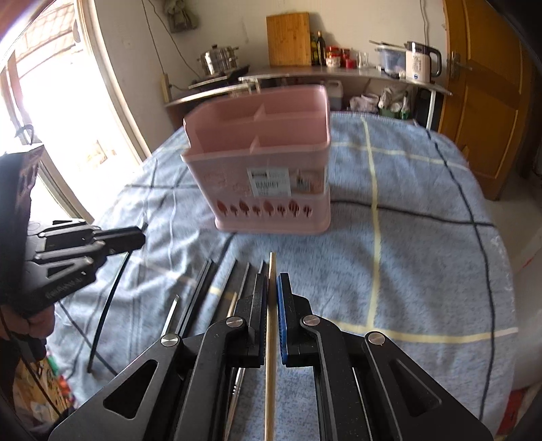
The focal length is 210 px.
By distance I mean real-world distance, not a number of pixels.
How far apart, point to point, are point (x=139, y=118) and point (x=385, y=115)?
~164.7 cm

Can you tell how far point (x=385, y=115) is from the camera?
~110.8 cm

Distance, point (x=129, y=107) to point (x=444, y=243)?
~159.3 cm

How much distance separates the camera from point (x=318, y=54)?
~105.7 cm

Point (x=192, y=236) and point (x=241, y=58): distance?
~162.3 cm

Report the depth value at point (x=129, y=107).
~98.7 cm

Tell me the distance from the camera to point (x=444, y=243).
~18.4 cm

What's the camera's distance to point (x=139, y=118)?
~109.6 cm

